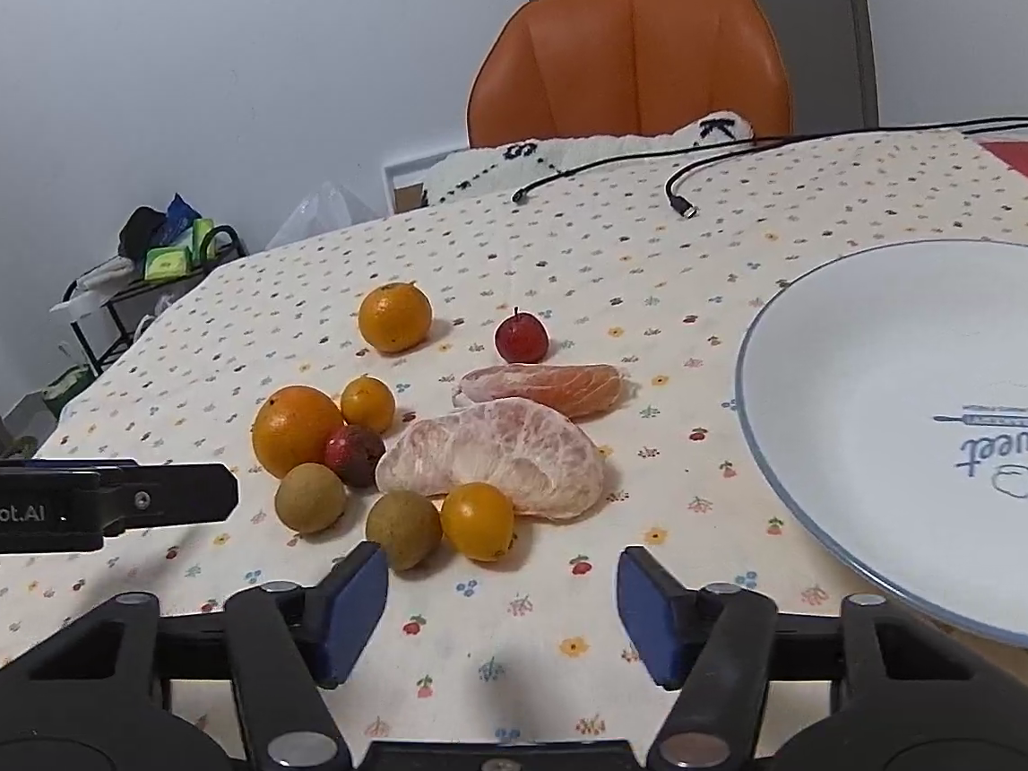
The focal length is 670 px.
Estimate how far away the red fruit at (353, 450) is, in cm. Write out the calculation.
Real size ≈ 2.3 cm
Opposite edges: (344, 482), (361, 427)
Size in the image = √((361 - 344)² + (482 - 427)²) = 58 px
Distance from the camera = focal length × real size / size in the image = 670 × 2.3 / 58 = 26.6 cm
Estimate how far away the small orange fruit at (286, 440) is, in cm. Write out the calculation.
Real size ≈ 4.0 cm
Opposite edges: (269, 472), (316, 390)
Size in the image = √((316 - 269)² + (472 - 390)²) = 95 px
Distance from the camera = focal length × real size / size in the image = 670 × 4.0 / 95 = 28.2 cm
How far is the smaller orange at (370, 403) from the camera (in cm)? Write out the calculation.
Real size ≈ 2.4 cm
Opposite edges: (343, 394), (394, 412)
Size in the image = √((394 - 343)² + (412 - 394)²) = 54 px
Distance from the camera = focal length × real size / size in the image = 670 × 2.4 / 54 = 29.8 cm
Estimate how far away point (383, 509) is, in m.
0.22
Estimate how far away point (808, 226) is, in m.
0.37
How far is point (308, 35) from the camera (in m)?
1.56
